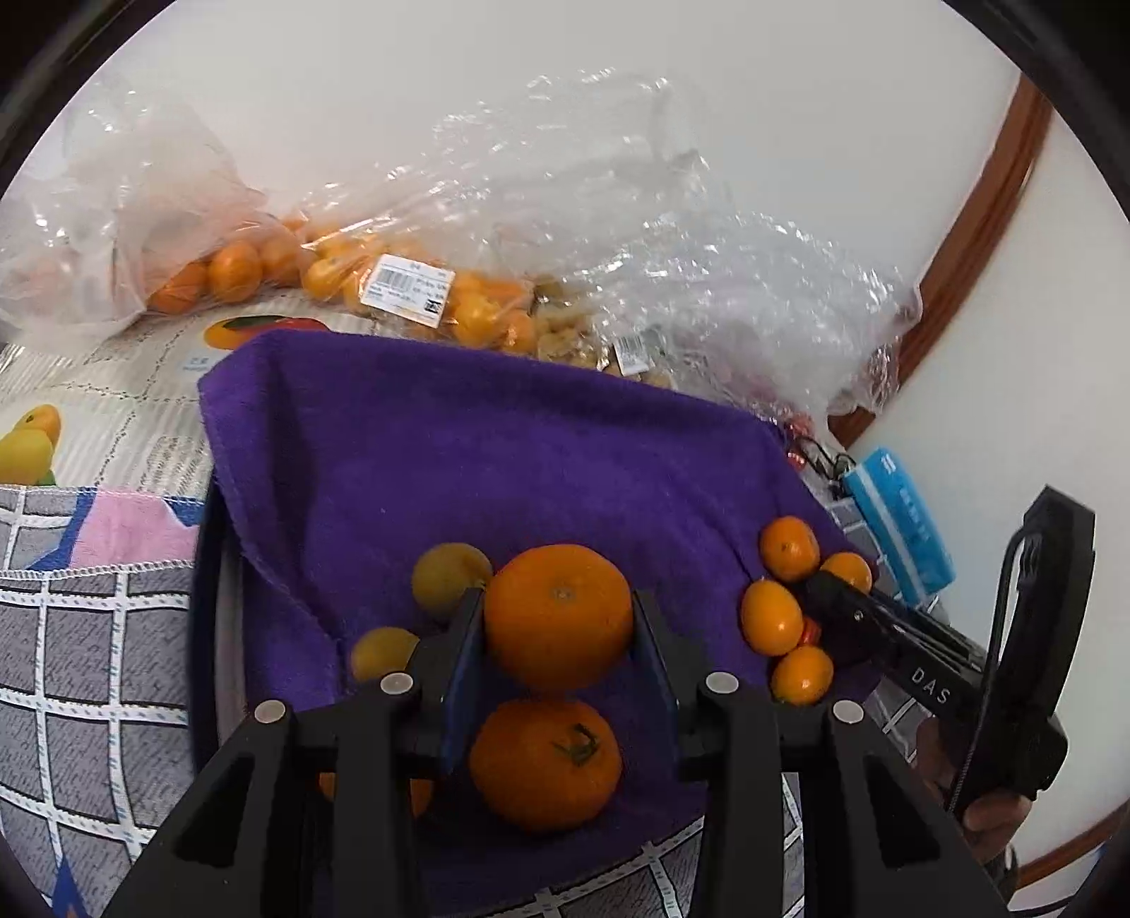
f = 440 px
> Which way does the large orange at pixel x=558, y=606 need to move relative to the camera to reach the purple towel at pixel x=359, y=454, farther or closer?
farther
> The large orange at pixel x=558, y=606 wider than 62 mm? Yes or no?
no
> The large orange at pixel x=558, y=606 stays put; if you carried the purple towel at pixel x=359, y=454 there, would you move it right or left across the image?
right
